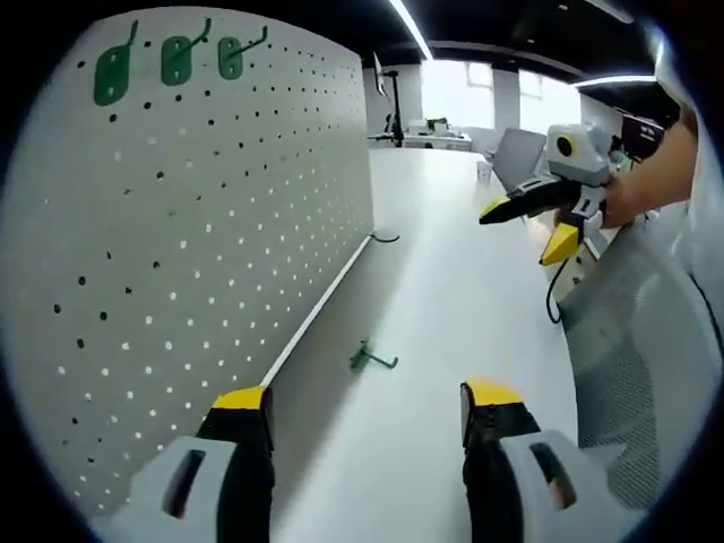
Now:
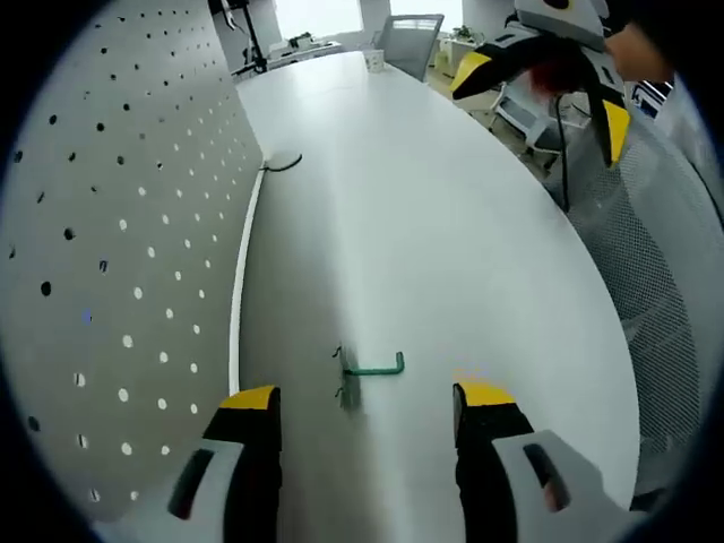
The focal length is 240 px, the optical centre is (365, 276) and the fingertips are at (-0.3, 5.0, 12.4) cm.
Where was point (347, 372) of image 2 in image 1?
[364, 352]
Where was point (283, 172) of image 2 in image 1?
[383, 243]
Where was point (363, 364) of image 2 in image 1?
[375, 353]
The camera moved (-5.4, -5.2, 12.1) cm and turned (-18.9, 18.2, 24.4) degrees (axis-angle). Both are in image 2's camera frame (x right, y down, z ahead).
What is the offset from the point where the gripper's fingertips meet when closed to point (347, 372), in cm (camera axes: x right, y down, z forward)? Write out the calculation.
Match in image 1: (364, 352)
Lens distortion: small
Corrected for the turn = (364, 352) rotated by (18.9, -18.2, -24.4) degrees = (304, 283)
Parallax in y = 283 - 372 = -89 px
Pixels from centre = 283 - 276 = 7 px
Depth = (focal length * move down - pixels from centre * move ahead) / parallax = (240 * (-5.2) - 7 * 12.1) / (-89) = (-1248 - 84.7) / (-89) = -1332.7 / (-89) = 15.0 cm
Right of the camera: about -1.1 cm
Down from the camera: about 6.3 cm
Offset = (right, down, depth) - fingertips = (-1.1, 6.3, 15.0) - (-0.3, 5.0, 12.4) = (-0.8, 1.3, 2.6) cm
Between the fingers? no
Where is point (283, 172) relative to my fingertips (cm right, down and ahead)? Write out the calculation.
Match in image 1: (383, 243)
Lens distortion: too large to triangulate
Depth by eye: about 28.2 cm
Right of the camera: about -10.8 cm
Down from the camera: about -13.7 cm
Offset = (right, down, depth) - fingertips = (-10.8, -13.7, 28.2) - (-0.3, 5.0, 12.4) = (-10.5, -18.7, 15.8) cm
Between the fingers? no
